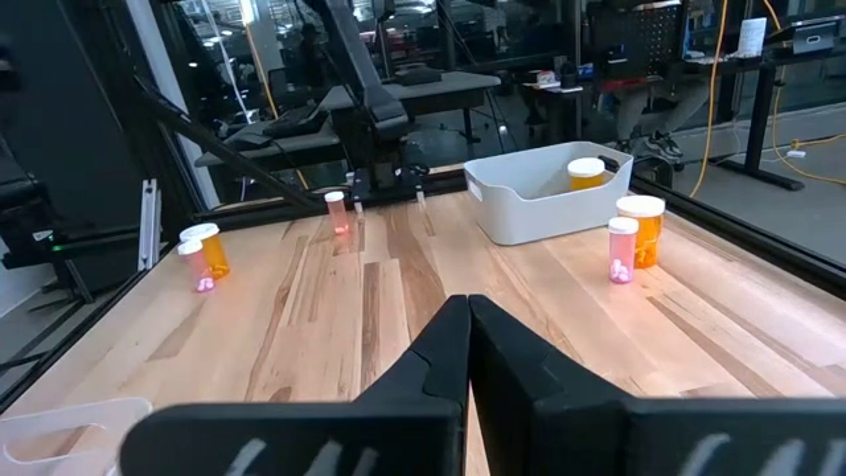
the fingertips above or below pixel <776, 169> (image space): below
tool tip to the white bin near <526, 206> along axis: 39.7 centimeters
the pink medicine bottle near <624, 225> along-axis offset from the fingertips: 29.0 centimeters
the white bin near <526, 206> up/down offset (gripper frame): down 8.8 centimeters
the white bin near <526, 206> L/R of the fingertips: right
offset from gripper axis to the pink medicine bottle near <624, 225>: right 17.3 centimeters, down 7.5 centimeters
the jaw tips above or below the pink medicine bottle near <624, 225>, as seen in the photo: below
